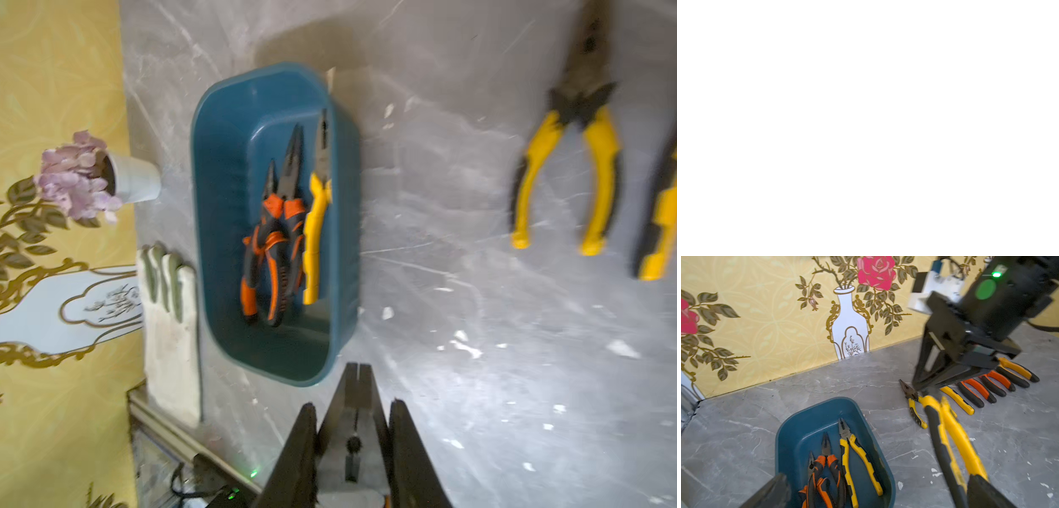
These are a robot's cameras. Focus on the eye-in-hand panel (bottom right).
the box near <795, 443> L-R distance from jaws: 17 cm left.
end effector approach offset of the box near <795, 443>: 23 cm.
